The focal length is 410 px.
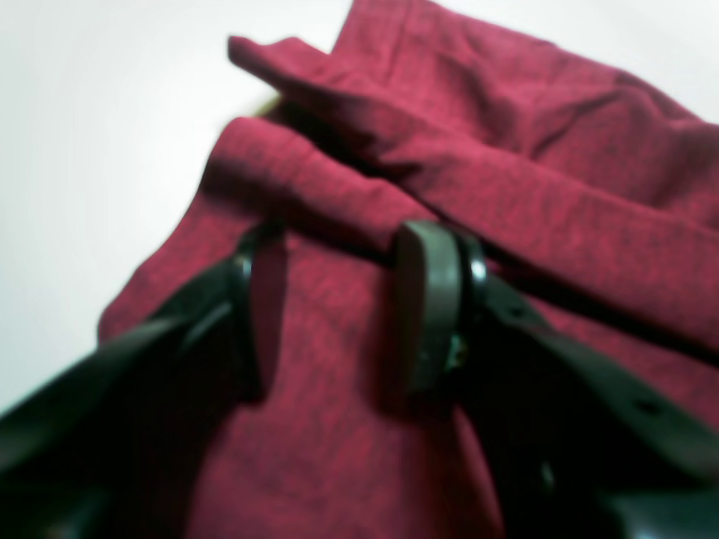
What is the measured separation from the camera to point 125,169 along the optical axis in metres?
0.131

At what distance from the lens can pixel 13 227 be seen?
0.394ft

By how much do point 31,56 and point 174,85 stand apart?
0.189 ft

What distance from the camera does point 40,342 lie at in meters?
0.108

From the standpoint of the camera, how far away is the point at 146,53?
0.148 metres

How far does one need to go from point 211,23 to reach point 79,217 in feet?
0.293

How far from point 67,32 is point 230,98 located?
0.073 metres

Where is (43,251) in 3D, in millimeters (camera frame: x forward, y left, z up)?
(118, 94, 5)

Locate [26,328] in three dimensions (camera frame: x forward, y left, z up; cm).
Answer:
(10.9, 9.3, -1.6)

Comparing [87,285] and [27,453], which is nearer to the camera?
[27,453]

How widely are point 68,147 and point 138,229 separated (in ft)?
0.134

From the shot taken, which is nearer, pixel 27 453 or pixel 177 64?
pixel 27 453

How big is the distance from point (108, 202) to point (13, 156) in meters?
0.039

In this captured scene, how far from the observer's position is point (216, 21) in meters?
0.154

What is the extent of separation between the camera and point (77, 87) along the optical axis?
14.1 centimetres

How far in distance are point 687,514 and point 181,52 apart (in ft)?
0.589

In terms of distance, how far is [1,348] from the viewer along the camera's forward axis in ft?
0.352

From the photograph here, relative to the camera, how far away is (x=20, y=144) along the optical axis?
0.431ft

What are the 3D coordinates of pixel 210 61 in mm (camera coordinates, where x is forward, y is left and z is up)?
(147, 55, 76)

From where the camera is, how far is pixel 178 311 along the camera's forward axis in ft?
0.267
